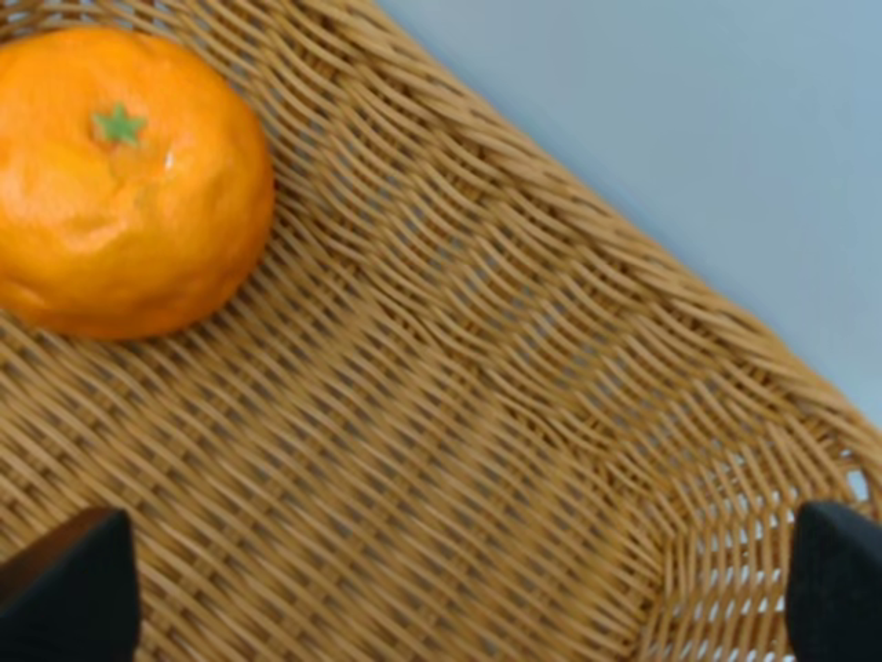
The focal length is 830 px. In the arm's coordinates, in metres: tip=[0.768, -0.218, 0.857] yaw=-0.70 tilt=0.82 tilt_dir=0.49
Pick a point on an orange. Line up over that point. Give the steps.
Orange: at (131, 181)
Where the gripper would land: (288, 599)
Error right in the picture ≈ -0.052 m
Error up in the picture ≈ 0.084 m
Picture right, in the arm's axes = (cos(yaw), sin(yaw)) = (cos(-0.70), sin(-0.70)) = (0.765, -0.644)
Picture up, in the arm's axes = (-sin(yaw), cos(yaw)) = (0.644, 0.765)
Move = error right × picture right + error up × picture up = -0.052 × (0.765, -0.644) + 0.084 × (0.644, 0.765) = (0.014, 0.098) m
New position = tip + move = (0.768, -0.218) + (0.014, 0.098) = (0.782, -0.120) m
Distance to move = √(0.014² + 0.098²) = 0.099 m
Already lined up (within 0.02 m)? 0.099 ≥ 0.02, so no
